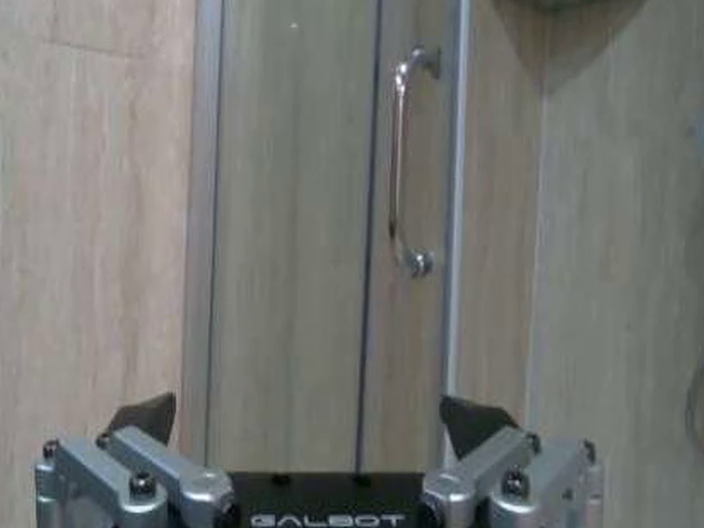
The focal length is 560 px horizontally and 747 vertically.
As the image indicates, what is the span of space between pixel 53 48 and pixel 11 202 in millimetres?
163

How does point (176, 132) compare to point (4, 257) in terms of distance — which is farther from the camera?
point (176, 132)

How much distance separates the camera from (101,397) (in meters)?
0.767

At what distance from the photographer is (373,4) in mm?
543

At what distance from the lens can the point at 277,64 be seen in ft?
2.326

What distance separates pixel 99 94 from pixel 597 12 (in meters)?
1.018

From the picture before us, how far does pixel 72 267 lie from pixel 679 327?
1.058 meters

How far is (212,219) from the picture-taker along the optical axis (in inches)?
31.74

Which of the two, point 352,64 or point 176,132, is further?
point 176,132

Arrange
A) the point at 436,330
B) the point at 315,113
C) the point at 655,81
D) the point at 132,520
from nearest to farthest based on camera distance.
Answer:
the point at 132,520
the point at 436,330
the point at 315,113
the point at 655,81

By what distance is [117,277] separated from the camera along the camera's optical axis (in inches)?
30.19

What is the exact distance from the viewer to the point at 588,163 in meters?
1.247

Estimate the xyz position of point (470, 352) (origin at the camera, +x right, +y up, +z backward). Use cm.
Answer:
(24.5, -13.8, -121.8)

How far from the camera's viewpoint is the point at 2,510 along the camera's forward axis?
2.307 feet

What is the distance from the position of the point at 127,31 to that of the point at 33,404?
16.04 inches

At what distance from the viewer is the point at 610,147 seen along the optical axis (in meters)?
1.209

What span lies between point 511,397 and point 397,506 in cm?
124.0

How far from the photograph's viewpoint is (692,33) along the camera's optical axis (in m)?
1.091

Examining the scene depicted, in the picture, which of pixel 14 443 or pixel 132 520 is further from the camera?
pixel 14 443

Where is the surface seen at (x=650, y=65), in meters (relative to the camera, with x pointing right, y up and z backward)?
(0.574, 0.291, -1.148)

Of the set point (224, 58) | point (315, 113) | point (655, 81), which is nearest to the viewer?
point (315, 113)

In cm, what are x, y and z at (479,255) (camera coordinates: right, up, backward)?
(26.3, 1.5, -121.2)

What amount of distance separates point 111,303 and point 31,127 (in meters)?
0.210
